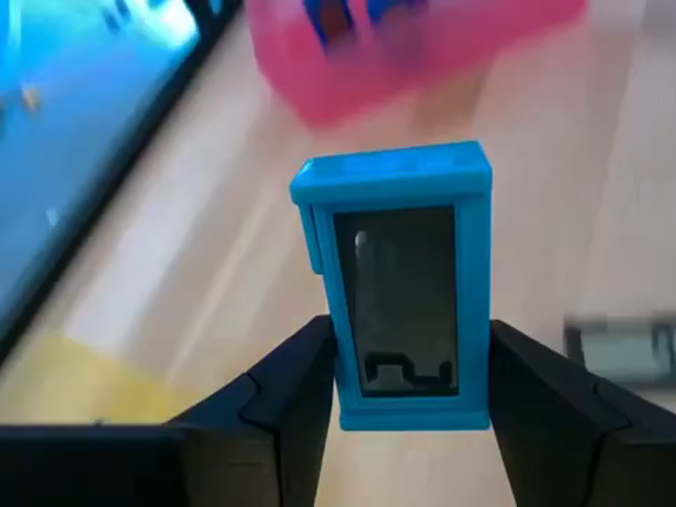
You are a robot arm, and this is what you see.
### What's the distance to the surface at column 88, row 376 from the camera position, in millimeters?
331 millimeters

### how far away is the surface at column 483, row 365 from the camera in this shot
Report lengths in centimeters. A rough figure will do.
9 centimeters

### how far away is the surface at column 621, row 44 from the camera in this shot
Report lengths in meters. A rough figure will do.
0.31 meters

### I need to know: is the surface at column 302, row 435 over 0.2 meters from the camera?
No

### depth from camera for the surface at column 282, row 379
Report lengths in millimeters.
73 millimeters

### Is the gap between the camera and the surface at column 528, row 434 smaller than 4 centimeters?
No

